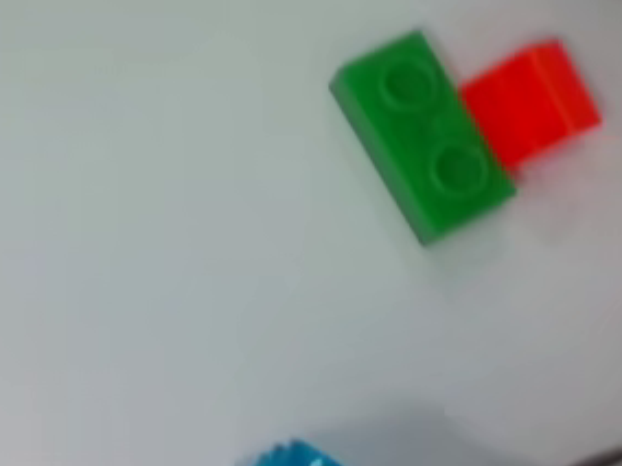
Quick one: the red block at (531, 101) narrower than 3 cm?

yep

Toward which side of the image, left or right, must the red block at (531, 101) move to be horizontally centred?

left

